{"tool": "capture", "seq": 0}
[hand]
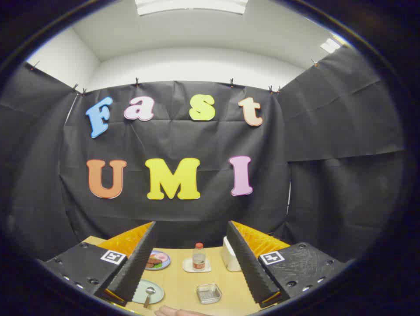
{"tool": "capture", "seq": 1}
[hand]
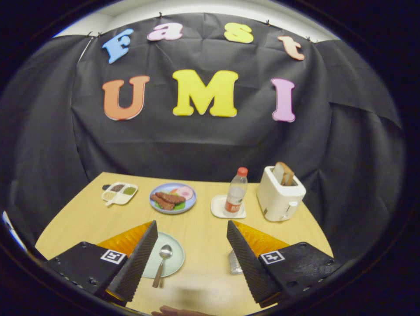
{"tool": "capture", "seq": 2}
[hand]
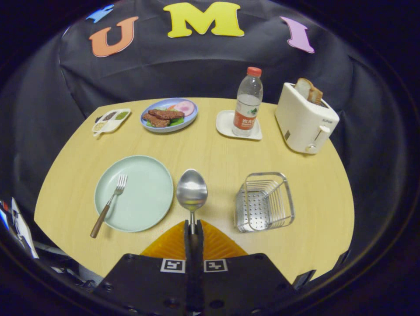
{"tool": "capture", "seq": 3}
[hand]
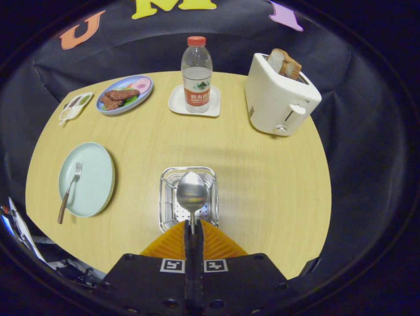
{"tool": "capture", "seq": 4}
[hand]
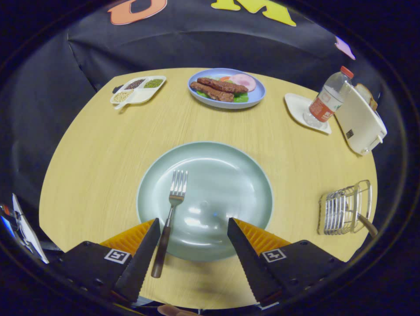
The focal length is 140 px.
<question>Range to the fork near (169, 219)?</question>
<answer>~18.2 cm</answer>
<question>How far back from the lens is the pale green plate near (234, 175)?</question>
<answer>~23.3 cm</answer>
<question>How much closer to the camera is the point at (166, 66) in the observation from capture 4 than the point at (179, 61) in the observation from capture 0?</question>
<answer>52.8 cm</answer>
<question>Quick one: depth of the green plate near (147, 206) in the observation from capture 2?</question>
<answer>~26.4 cm</answer>
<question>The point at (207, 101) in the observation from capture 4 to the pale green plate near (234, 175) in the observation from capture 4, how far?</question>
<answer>~19.7 cm</answer>
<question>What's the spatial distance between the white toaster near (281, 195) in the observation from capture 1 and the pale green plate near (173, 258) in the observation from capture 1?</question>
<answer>~40.4 cm</answer>
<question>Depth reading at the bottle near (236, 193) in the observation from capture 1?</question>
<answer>~44.8 cm</answer>
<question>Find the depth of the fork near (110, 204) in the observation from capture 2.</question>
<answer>~24.2 cm</answer>
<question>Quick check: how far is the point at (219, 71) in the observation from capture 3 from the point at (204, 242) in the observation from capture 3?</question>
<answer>~71.0 cm</answer>
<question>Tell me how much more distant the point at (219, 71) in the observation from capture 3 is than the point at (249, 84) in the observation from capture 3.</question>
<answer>~21.3 cm</answer>
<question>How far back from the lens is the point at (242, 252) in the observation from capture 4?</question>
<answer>~9.1 cm</answer>
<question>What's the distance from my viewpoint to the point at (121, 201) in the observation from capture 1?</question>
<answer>~50.3 cm</answer>
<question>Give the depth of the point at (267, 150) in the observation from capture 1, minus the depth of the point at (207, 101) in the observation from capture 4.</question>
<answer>51.1 cm</answer>
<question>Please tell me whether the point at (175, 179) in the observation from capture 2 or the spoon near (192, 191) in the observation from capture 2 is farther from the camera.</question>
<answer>the point at (175, 179) in the observation from capture 2</answer>
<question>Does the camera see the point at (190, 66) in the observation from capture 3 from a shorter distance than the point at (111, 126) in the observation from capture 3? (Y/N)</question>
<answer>Y</answer>
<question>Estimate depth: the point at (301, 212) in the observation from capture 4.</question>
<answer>~20.8 cm</answer>
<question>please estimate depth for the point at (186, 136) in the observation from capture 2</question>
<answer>~41.8 cm</answer>
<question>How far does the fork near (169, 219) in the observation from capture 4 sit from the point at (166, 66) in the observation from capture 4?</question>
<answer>~69.7 cm</answer>
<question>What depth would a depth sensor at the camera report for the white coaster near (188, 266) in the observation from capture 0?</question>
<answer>~50.3 cm</answer>
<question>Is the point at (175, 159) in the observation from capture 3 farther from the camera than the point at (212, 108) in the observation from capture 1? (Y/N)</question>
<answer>N</answer>
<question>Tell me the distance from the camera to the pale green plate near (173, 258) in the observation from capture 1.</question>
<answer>~29.6 cm</answer>
